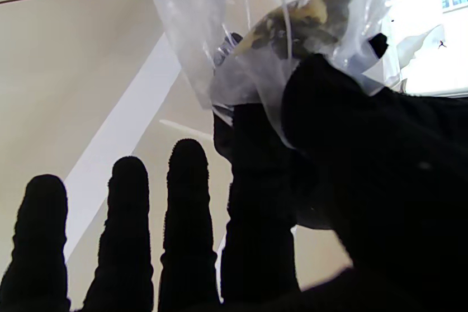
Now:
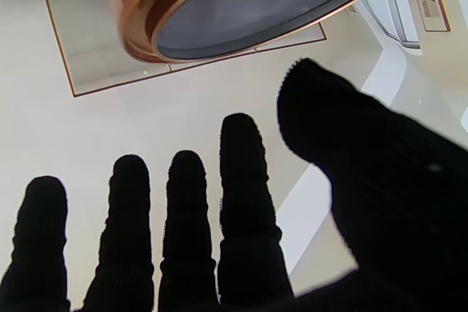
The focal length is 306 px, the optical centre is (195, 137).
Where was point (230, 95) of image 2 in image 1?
[17, 44]
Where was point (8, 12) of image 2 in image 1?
out of view
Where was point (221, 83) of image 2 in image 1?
[4, 31]
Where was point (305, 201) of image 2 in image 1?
[111, 147]
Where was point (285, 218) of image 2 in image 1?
[91, 167]
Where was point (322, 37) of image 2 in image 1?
out of view
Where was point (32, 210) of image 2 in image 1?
on the gripper
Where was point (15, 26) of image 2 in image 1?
out of view
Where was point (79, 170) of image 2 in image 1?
out of view
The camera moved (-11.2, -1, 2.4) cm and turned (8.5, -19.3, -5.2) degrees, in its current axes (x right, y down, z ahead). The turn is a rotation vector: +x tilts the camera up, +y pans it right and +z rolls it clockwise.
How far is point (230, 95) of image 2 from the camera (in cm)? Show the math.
In image 1: (17, 44)
Lens distortion: small
Corrected for the turn = (17, 44) rotated by (-8.5, 19.3, 5.2) degrees = (145, 91)
Disparity in x = 145 - 230 = -85 px
Pixels from centre = 145 - 195 = -50 px
Depth = (focal length · move right - pixels from centre · move ahead) / disparity = (306 · (-11.2) - (-50) · 2.4) / (-85) = (-3427.2 - (-120)) / (-85) = -3307.2 / (-85) = 38.9 cm
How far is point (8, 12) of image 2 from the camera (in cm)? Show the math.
In image 1: out of view, so can't triangulate
Depth by eye ≈ 34.0 cm
